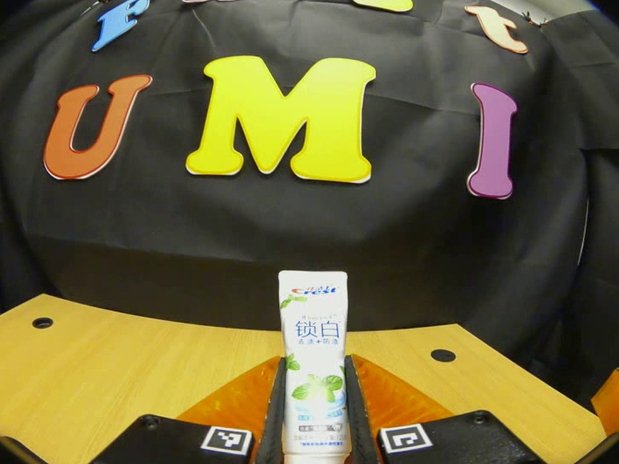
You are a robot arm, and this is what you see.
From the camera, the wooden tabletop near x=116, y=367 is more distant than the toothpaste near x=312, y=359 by 7.1 inches.
